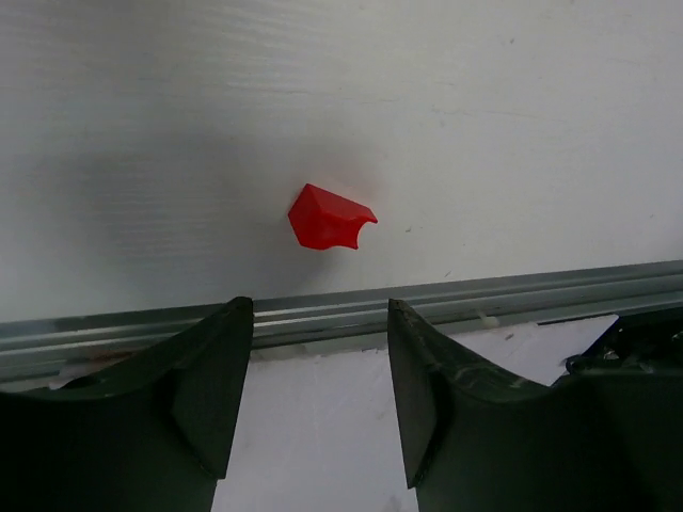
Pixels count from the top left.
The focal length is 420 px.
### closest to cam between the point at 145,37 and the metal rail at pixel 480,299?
It looks like the point at 145,37 is nearer.

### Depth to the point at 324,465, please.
Close to 0.321 meters.

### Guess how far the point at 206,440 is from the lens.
Depth: 0.098 meters.

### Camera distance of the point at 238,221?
0.159 meters from the camera.

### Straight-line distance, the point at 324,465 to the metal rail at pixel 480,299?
Somewhere around 0.179 meters.

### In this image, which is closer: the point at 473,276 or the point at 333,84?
The point at 333,84, I think.

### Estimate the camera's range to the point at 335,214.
Somewhere near 0.152 meters.

